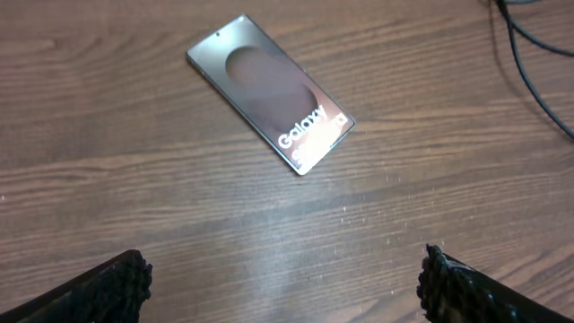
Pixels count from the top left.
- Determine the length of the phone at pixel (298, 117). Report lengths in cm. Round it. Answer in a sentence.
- From one end to the other, the phone at pixel (298, 117) is roughly 16 centimeters.
